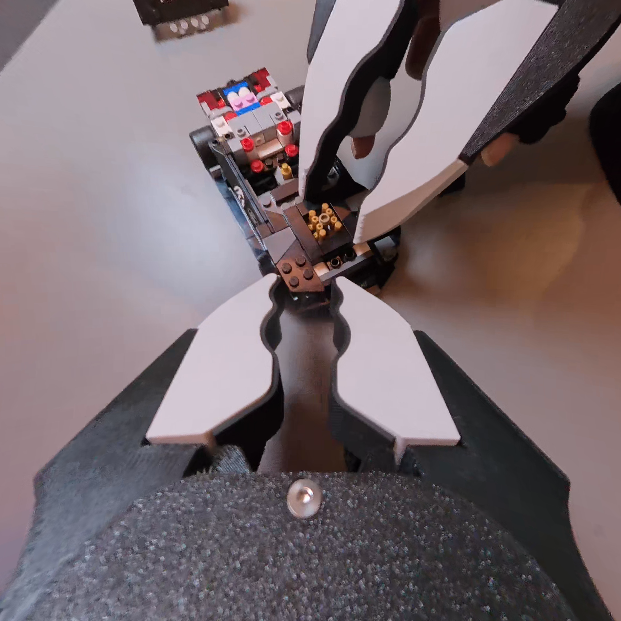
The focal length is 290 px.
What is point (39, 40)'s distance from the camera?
0.21m

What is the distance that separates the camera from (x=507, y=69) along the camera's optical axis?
0.278ft

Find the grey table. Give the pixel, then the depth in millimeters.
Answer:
[79,181], 185 millimeters

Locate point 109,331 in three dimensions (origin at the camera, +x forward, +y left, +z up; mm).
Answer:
(164, 116, -11)

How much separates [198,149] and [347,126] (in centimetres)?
9.5

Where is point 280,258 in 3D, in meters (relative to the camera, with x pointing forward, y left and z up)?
(0.144, 0.016, 0.027)

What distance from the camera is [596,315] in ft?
0.55

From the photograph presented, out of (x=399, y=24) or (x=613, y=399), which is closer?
(x=399, y=24)

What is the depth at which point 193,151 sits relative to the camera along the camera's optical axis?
191 millimetres

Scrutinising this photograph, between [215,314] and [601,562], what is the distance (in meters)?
0.21

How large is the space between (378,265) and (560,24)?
101 mm

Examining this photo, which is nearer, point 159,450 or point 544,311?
point 159,450

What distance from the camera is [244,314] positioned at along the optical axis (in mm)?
100

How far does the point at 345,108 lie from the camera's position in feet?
0.39

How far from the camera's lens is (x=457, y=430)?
0.07m

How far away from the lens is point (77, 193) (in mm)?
183

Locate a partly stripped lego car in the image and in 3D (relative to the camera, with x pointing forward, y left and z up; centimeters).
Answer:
(260, 133), at (16.4, 3.0, 10.4)

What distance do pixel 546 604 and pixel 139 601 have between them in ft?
0.18

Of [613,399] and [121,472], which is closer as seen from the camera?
[121,472]
